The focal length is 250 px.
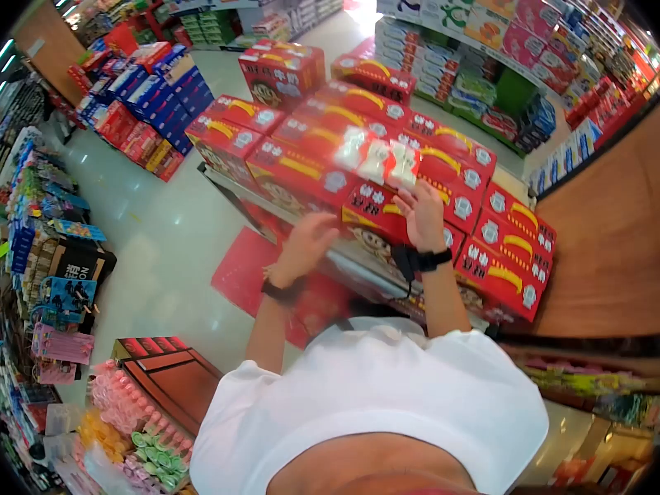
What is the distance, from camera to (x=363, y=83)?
0.669 metres

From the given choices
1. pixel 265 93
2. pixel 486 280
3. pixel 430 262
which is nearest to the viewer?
pixel 430 262

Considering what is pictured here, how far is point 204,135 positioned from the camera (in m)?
0.611

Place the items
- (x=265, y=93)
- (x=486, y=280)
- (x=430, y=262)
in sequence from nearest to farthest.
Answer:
(x=430, y=262)
(x=486, y=280)
(x=265, y=93)

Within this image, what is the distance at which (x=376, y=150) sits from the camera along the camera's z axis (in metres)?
0.535

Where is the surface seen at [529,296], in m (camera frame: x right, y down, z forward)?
(0.488, 0.119, 0.469)

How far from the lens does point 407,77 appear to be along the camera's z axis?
64.2cm

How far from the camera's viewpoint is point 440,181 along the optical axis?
1.809 feet

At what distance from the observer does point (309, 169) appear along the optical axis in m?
0.570

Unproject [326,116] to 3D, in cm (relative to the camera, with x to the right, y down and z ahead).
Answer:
(-0.9, -34.6, 60.7)

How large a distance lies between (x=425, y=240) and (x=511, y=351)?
2.241 feet

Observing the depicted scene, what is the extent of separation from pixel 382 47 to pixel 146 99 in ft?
5.945

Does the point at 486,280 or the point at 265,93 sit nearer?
the point at 486,280

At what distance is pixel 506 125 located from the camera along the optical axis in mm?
1509

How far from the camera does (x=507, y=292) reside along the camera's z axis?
1.556 ft

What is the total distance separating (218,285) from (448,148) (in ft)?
5.191

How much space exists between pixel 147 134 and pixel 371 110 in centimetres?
166.3

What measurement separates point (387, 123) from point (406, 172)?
189 mm

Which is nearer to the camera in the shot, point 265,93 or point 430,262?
point 430,262

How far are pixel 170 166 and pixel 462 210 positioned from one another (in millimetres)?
2108

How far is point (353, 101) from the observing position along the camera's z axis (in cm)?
61.8

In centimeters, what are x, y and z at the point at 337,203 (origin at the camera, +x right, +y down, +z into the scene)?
(1.7, -9.6, 55.2)
